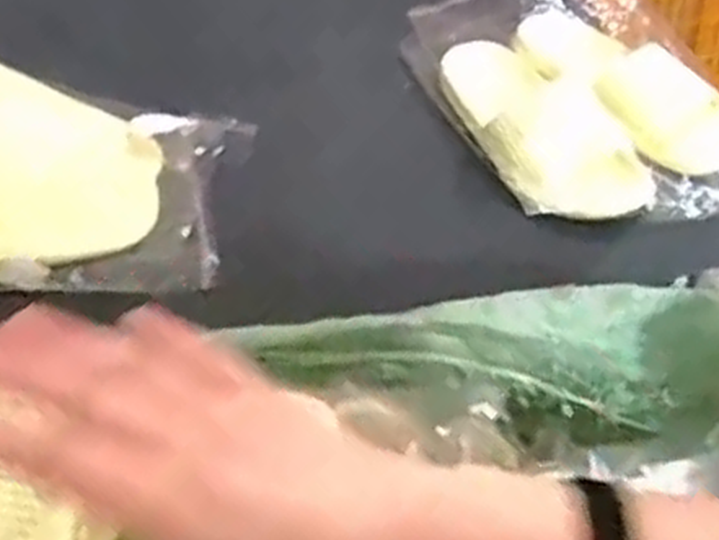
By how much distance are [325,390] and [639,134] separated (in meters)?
0.440

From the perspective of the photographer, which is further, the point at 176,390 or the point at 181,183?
the point at 181,183

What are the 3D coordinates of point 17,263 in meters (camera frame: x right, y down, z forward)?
(-0.253, -0.008, 0.849)

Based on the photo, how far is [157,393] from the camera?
1.263 ft

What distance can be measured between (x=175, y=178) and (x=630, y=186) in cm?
40.7

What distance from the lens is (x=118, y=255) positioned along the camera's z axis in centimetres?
90.1

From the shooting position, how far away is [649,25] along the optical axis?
1.083m

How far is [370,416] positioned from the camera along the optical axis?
27.37 inches

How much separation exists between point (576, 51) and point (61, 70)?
583mm

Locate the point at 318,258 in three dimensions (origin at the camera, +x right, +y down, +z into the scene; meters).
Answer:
(-0.031, -0.011, 0.910)

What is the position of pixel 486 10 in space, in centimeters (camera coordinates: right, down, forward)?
(14.3, -29.0, 113.4)

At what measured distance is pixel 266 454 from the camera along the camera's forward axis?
14.57 inches

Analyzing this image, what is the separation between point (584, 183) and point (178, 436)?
0.629 metres

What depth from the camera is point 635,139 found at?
960 millimetres

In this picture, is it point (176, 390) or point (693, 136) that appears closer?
point (176, 390)

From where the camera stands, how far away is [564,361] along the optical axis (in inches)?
28.30

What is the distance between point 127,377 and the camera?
387 millimetres

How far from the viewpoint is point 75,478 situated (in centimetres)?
35.9

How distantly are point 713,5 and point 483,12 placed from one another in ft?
1.411

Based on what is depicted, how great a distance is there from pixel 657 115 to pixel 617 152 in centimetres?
6.5
